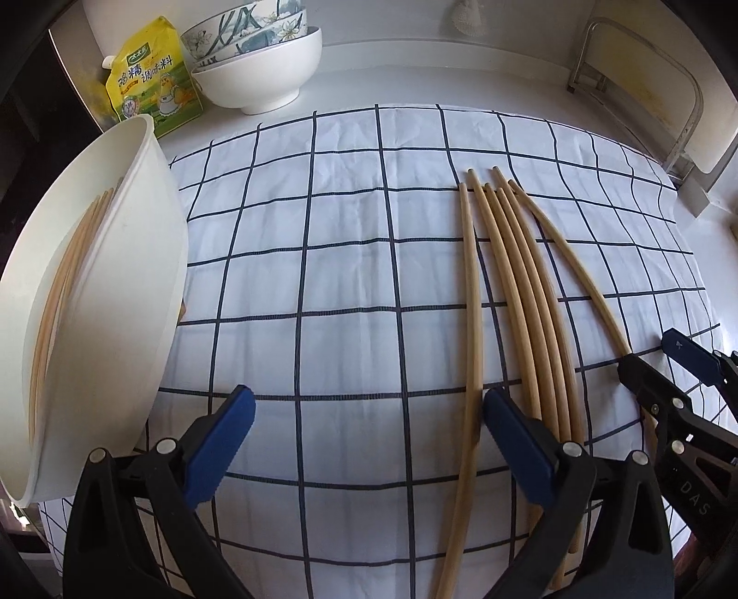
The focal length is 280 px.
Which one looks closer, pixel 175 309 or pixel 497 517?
pixel 497 517

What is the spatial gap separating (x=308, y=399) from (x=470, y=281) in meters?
0.093

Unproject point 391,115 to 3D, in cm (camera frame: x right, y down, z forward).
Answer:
(1.6, -13.9, 16.9)

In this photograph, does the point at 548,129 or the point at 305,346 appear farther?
the point at 548,129

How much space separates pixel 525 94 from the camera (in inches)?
9.13

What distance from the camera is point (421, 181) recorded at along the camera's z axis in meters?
0.161

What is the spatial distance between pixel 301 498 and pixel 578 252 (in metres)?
0.200

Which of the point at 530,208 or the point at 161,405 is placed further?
the point at 530,208

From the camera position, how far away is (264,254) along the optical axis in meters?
0.147

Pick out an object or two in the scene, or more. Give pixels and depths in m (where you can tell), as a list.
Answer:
- white utensil holder (115,286)
- checked cloth (332,258): 0.143 m
- yellow seasoning bag (147,79)

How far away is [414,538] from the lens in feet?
0.293

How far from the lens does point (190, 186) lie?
179 millimetres

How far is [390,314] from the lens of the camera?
129 millimetres

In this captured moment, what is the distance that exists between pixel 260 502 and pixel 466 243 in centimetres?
16.2

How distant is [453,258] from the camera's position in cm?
13.9

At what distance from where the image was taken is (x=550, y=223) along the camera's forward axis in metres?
0.143

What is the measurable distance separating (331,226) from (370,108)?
0.346 feet

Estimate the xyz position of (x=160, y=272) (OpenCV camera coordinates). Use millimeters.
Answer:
(-97, -17, 105)
